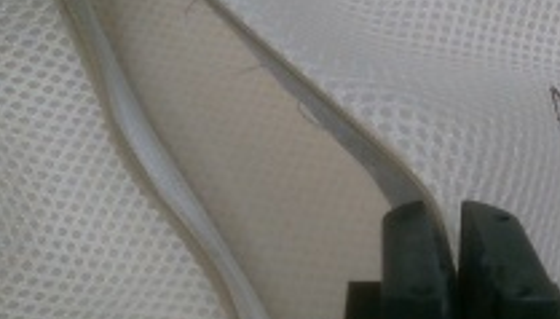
pixel (379, 12) vs pixel (95, 162) farther:
Pixel (379, 12)
3D dist pixel (379, 12) to pixel (95, 162):
10.5cm
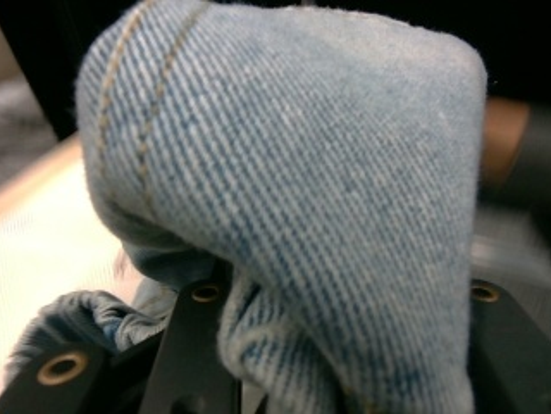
pixel (85, 285) vs pixel (71, 156) farther:
Pixel (71, 156)
3D dist pixel (85, 285) to pixel (371, 133):
45.3cm
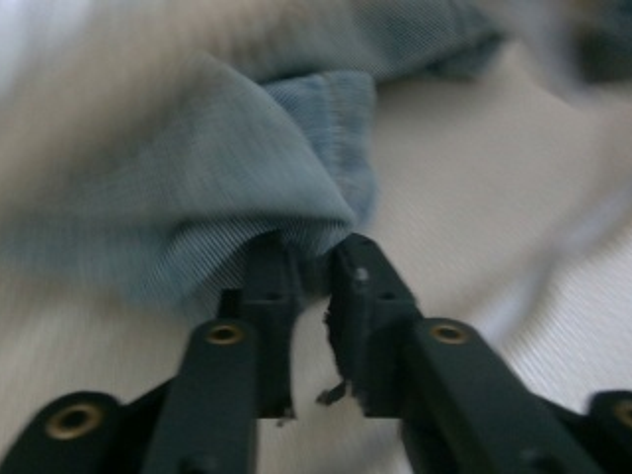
3D dist pixel (567, 356) to pixel (147, 257):
12.8cm
